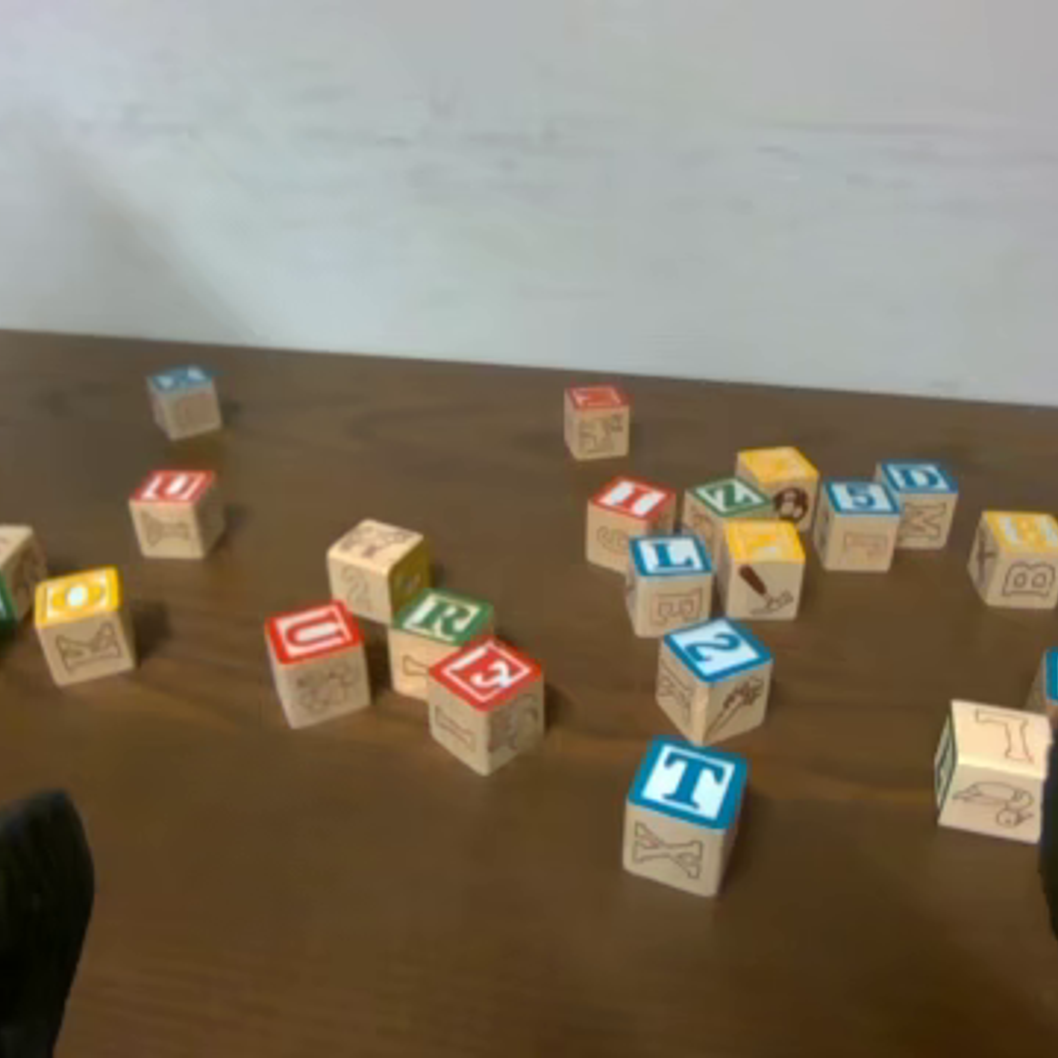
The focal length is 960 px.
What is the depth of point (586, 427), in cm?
51.5
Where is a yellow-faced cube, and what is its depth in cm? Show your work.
Location: (1018, 556)
Opposite edges: (1021, 512), (1021, 606)
Size in pixels = 606 - 512 = 94 px
Real size ≈ 4.0 cm
Depth = focal length · real size / size in pixels = 960 · 4.0 / 94 = 40.9 cm
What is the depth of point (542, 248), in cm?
59.3
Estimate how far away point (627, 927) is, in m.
0.277
